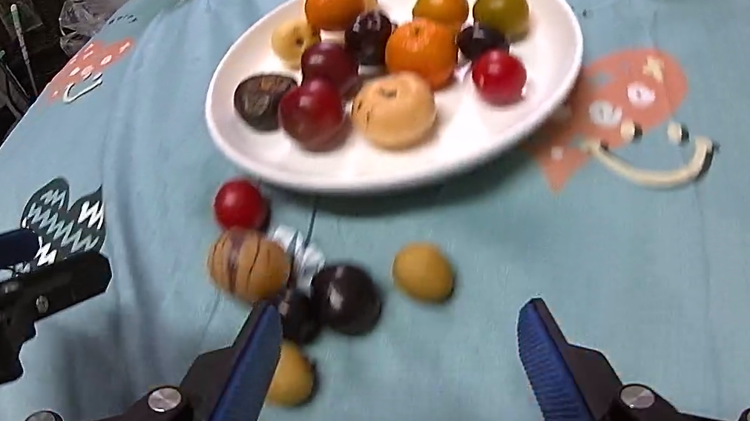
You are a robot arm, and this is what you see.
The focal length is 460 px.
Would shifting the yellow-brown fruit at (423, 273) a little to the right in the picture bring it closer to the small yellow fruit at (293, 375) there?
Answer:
No.
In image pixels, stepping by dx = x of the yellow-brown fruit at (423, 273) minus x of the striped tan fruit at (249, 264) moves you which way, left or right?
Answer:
Right.
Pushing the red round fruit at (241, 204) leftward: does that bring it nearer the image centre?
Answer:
No.
